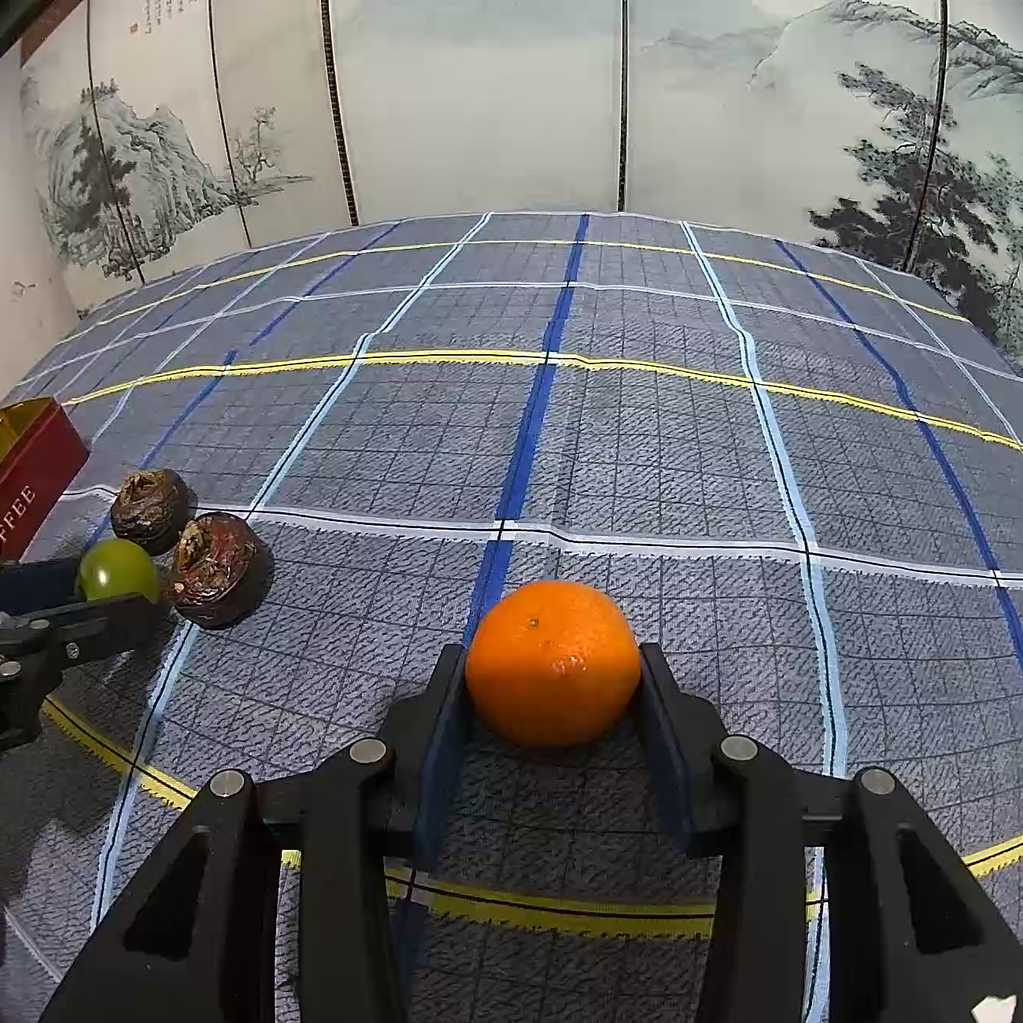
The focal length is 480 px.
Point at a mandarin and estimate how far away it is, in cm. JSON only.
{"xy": [552, 655], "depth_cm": 9.5}
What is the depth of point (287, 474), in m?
0.18
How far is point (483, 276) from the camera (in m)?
0.31
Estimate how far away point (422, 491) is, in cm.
17.3
